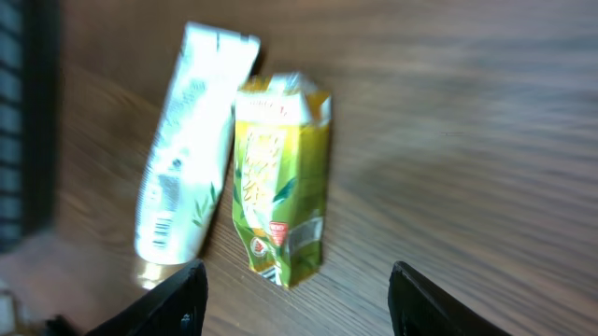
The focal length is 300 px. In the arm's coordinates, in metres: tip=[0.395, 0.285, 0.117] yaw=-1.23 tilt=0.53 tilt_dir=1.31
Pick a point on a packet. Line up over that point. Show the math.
Packet: at (281, 104)
Going straight down, the gripper lands at: (377, 196)
Error right in the picture ≈ -0.053 m
Error up in the picture ≈ 0.060 m
Picture right, in the arm's axes = (cos(yaw), sin(yaw)) = (cos(-1.23), sin(-1.23)) = (0.334, -0.942)
Picture up, in the arm's axes = (-sin(yaw), cos(yaw)) = (0.942, 0.334)
Move = error right * picture right + error up * picture up = -0.053 * (0.334, -0.942) + 0.060 * (0.942, 0.334) = (0.039, 0.070) m
Target = tip + move = (0.395, 0.285) + (0.039, 0.070) = (0.434, 0.355) m
Distance to move = sqrt(0.039^2 + 0.070^2) = 0.080 m
Lined up already (within 0.02 m)? 0.080 >= 0.02, so no
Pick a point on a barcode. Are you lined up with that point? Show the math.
Barcode: at (163, 223)
Going straight down, the gripper lands at: (377, 196)
Error right in the picture ≈ -0.156 m
Error up in the picture ≈ -0.031 m
Picture right, in the arm's axes = (cos(yaw), sin(yaw)) = (cos(-1.23), sin(-1.23)) = (0.334, -0.942)
Picture up, in the arm's axes = (-sin(yaw), cos(yaw)) = (0.942, 0.334)
Move = error right * picture right + error up * picture up = -0.156 * (0.334, -0.942) + (-0.031) * (0.942, 0.334) = (-0.081, 0.137) m
Target = tip + move = (0.395, 0.285) + (-0.081, 0.137) = (0.314, 0.422) m
Distance to move = sqrt((-0.081)^2 + 0.137^2) = 0.159 m
Lined up (within 0.02 m)? 0.159 >= 0.02, so no
